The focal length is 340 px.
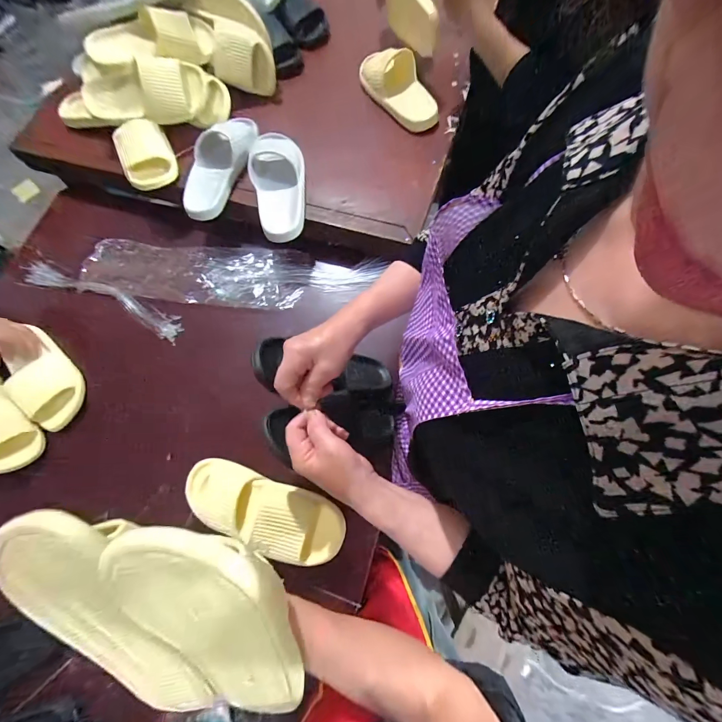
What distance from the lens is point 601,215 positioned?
190 millimetres

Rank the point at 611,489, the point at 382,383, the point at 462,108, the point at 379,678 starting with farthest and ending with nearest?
the point at 462,108 > the point at 382,383 > the point at 379,678 > the point at 611,489

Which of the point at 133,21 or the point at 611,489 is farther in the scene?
the point at 133,21

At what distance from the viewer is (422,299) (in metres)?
0.370

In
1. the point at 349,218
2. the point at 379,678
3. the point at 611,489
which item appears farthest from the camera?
the point at 349,218

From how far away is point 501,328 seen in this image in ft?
0.803

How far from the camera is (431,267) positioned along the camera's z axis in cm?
33.7

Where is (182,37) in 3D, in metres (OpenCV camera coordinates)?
(-0.348, -0.630, 0.652)

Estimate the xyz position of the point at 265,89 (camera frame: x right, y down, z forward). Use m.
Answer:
(-0.247, -0.702, 0.868)

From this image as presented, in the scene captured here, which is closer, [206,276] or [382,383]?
[382,383]

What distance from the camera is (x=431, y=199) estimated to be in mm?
689

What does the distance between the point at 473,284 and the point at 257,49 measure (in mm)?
801

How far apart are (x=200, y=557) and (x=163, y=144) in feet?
2.663

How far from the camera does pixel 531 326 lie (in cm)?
20.9

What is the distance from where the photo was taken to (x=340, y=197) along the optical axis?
0.682 m

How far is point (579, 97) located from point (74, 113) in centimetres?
100.4

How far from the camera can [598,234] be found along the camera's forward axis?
0.628ft

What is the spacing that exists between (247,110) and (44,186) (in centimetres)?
201.1

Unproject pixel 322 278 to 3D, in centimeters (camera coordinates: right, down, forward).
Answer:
(-8.3, -17.6, 71.7)

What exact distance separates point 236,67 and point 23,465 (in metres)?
0.948

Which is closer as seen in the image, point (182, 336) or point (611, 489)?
point (611, 489)

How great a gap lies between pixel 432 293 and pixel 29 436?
0.782m

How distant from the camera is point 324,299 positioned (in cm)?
70.4
